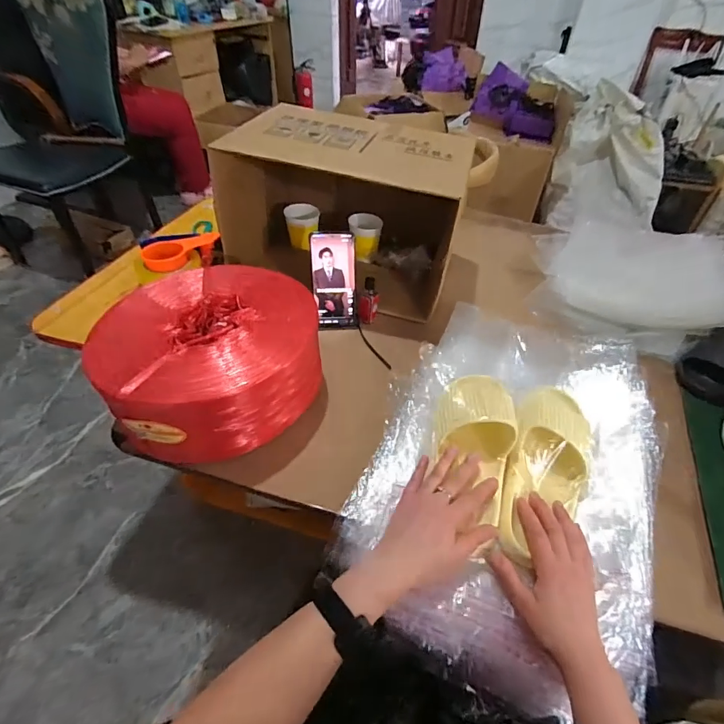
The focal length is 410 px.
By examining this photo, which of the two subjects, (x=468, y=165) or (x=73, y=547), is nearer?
(x=468, y=165)

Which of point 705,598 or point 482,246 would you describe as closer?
point 705,598

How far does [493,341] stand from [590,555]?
337 mm

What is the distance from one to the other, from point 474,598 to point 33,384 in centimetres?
172.0

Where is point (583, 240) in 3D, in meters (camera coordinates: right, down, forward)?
(0.602, -0.326, 1.069)

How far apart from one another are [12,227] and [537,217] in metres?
2.734

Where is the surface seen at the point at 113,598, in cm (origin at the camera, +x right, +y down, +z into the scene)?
(-60.8, 58.9, 105.8)

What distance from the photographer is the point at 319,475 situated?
22.46 inches

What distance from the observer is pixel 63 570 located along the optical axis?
1117 millimetres

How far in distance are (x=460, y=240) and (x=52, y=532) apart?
1.331 metres

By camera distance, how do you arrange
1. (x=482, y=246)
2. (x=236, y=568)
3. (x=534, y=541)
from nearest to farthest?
(x=534, y=541) → (x=482, y=246) → (x=236, y=568)

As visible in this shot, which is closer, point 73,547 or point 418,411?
point 418,411

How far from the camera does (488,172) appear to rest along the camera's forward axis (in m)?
1.377

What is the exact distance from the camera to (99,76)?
188.8 centimetres

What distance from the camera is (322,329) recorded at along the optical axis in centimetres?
73.7

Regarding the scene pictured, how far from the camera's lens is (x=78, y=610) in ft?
3.428

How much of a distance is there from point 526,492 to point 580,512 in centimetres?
7.6

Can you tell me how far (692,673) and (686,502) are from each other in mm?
247

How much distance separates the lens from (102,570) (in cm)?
110.4

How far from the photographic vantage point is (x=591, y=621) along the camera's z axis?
394 millimetres

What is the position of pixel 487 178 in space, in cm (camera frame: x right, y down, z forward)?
(43.6, -62.0, 138.7)

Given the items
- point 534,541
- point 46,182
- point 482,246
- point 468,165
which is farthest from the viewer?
point 46,182

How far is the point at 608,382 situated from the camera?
1.952 ft
